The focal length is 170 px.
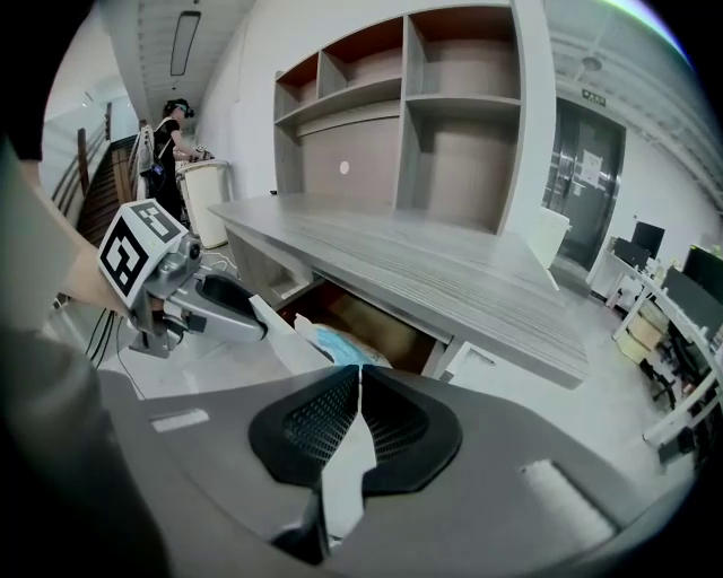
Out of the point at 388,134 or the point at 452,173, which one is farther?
the point at 388,134

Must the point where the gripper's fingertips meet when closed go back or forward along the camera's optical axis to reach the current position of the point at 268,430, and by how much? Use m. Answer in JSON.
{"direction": "back", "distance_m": 0.066}

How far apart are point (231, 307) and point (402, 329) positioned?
219mm

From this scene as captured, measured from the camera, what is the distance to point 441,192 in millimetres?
428

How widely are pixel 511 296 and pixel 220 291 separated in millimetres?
309

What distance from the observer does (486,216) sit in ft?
1.245

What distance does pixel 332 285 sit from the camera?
10.54 inches

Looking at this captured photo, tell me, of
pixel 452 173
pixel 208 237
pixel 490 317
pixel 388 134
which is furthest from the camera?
pixel 208 237

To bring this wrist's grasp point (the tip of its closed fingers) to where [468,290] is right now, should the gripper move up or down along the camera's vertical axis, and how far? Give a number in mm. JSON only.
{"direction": "up", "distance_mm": 48}

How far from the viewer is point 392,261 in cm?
15.1

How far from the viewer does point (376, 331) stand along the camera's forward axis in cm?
24.0

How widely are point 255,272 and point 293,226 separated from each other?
2.152 ft

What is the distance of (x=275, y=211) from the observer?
34.6 cm

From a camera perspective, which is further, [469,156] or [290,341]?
[469,156]

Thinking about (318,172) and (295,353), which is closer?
(295,353)

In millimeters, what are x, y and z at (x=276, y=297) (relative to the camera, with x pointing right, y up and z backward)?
(-445, -71, -811)

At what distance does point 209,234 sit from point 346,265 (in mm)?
1712

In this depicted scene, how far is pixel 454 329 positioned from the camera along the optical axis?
0.093 m

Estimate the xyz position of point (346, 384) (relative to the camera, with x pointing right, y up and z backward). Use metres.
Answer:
(-0.010, -0.057, -0.088)

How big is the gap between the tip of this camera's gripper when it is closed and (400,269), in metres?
0.082

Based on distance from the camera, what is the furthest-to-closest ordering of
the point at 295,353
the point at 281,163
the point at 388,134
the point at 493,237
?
the point at 281,163, the point at 388,134, the point at 493,237, the point at 295,353

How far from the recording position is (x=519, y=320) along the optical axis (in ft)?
0.296

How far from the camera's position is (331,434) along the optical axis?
0.072 meters

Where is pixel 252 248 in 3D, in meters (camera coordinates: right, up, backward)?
(-0.505, 0.158, -0.687)

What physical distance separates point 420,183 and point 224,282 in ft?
1.738

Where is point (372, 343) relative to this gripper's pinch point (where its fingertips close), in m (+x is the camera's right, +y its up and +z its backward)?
(0.019, -0.029, -0.116)

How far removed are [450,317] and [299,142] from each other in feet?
3.079
